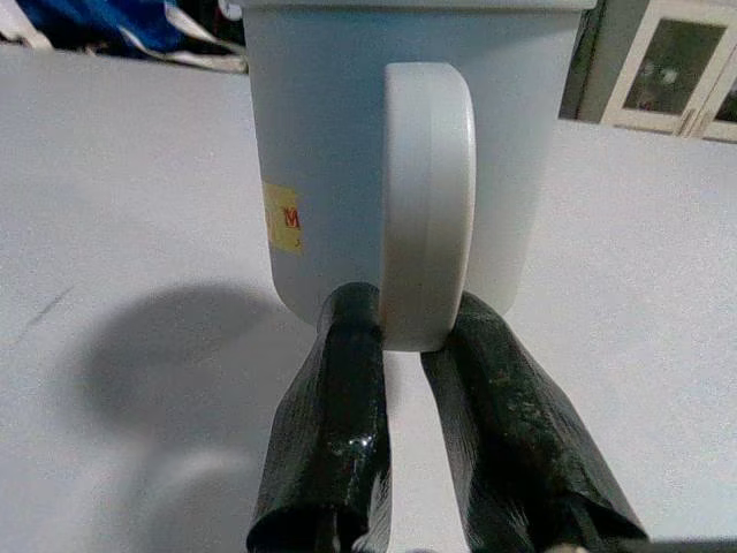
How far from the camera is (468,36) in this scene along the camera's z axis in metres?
0.09

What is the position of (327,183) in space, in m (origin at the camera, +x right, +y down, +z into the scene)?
(-0.009, -0.020, 0.106)

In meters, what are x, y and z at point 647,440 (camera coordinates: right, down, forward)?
(0.089, 0.053, 0.146)

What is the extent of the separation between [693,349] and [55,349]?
23.2 cm

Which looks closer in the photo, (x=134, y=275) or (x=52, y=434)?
(x=52, y=434)

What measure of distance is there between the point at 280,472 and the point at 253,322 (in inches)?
4.28

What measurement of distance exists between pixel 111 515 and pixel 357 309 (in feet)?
0.26

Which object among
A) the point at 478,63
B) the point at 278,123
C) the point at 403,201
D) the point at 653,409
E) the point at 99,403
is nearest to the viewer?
the point at 403,201

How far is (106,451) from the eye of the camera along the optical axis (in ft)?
0.40

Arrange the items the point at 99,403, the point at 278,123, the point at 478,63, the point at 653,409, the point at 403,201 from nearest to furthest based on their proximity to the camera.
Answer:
the point at 403,201, the point at 478,63, the point at 278,123, the point at 99,403, the point at 653,409

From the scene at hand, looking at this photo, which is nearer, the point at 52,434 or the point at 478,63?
the point at 478,63

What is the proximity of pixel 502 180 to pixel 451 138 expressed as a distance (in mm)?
46

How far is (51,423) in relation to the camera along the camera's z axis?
125mm

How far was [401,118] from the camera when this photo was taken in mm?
73

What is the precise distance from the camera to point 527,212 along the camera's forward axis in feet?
0.41

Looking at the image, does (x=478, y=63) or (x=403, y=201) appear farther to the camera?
(x=478, y=63)

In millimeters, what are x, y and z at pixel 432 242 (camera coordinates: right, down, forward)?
(9, -4, 67)

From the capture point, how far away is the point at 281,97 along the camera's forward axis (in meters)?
0.11

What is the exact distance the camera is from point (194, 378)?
142 mm

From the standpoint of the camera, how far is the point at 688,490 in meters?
0.13

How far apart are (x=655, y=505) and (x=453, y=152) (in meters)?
0.12

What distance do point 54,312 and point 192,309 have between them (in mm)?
46

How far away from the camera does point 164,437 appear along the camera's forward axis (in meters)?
0.13
